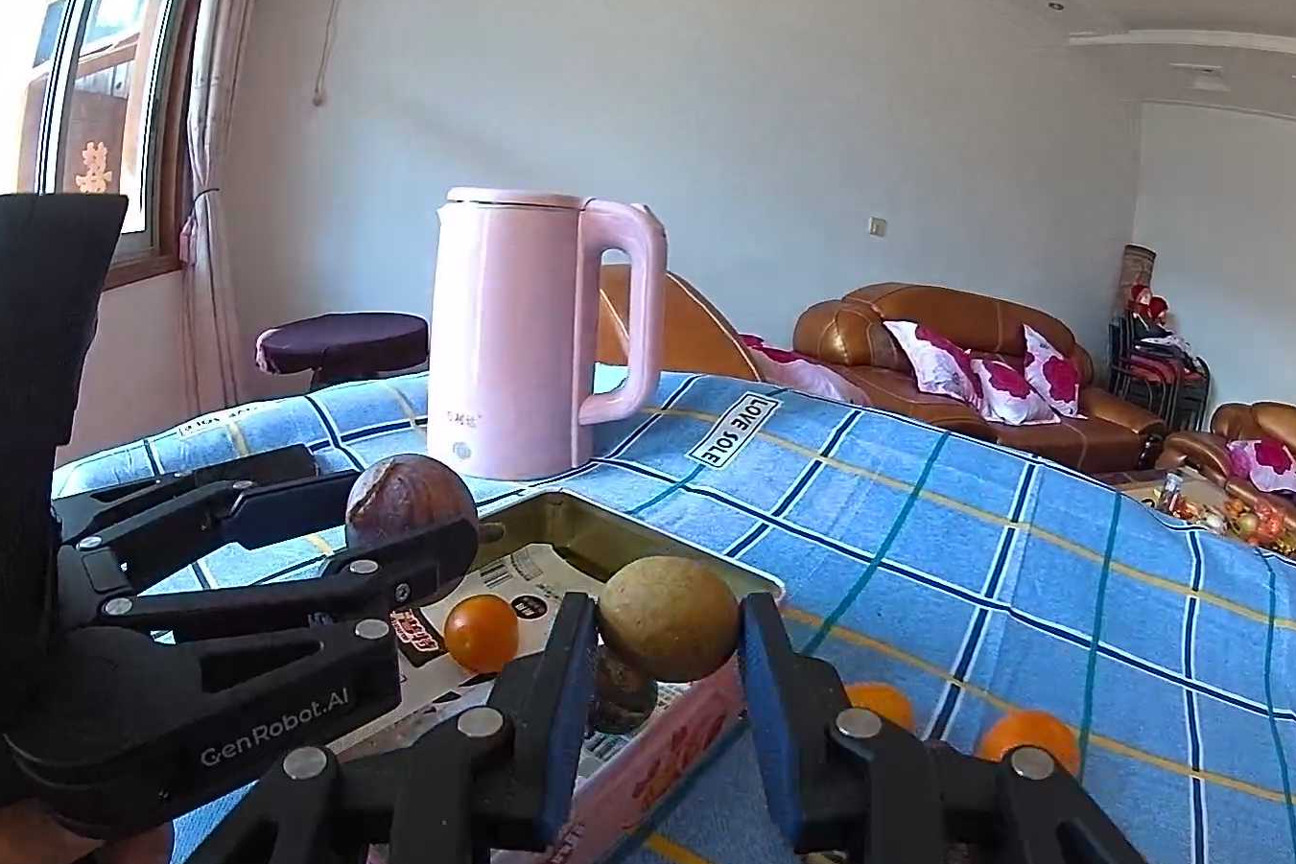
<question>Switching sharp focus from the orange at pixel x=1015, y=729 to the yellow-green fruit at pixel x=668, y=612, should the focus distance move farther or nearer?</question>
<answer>Nearer</answer>
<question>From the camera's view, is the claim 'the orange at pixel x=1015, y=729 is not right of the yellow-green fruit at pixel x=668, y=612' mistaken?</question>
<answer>Yes</answer>
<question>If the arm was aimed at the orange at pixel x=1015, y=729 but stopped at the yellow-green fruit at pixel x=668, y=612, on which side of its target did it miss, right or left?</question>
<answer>Left</answer>
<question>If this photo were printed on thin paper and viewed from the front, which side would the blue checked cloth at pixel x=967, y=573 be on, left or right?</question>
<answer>Right</answer>
